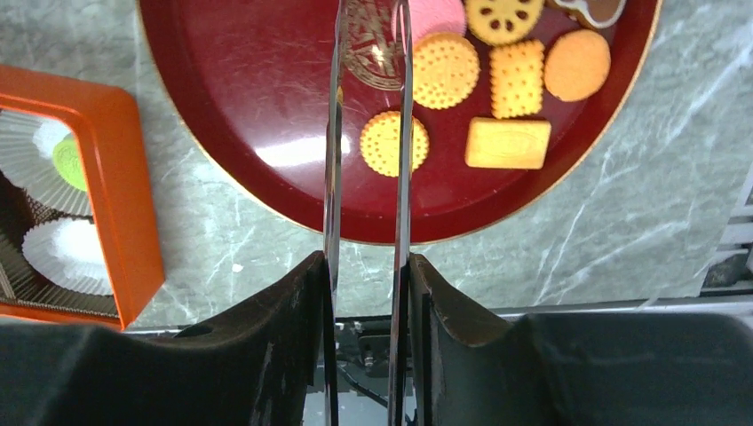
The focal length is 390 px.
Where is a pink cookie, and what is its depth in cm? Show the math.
Position in the image: (435, 17)
Opposite edges: (411, 23), (464, 17)
Apparent size = √((464 - 411)² + (23 - 17)²) = 53 px
Real size ≈ 3.2 cm
Depth = focal length × real size / apparent size = 390 × 3.2 / 53 = 23.5 cm
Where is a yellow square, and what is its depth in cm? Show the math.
Position in the image: (508, 142)
Opposite edges: (467, 141), (547, 146)
Apparent size = √((547 - 467)² + (146 - 141)²) = 80 px
Real size ≈ 5.7 cm
Depth = focal length × real size / apparent size = 390 × 5.7 / 80 = 27.8 cm
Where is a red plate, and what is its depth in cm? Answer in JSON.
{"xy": [241, 51], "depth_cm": 25.7}
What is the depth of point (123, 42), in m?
0.261
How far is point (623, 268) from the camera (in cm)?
34.2
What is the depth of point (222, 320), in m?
0.082
